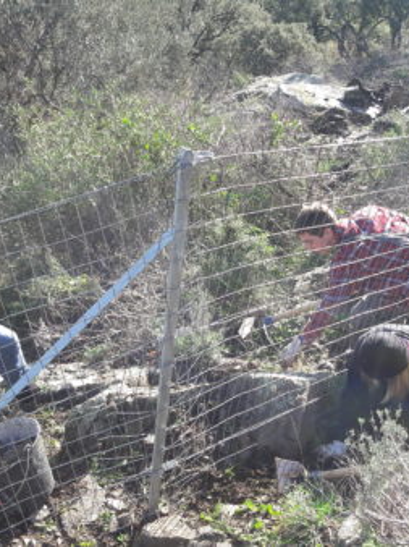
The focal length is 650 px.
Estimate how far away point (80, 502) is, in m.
3.080
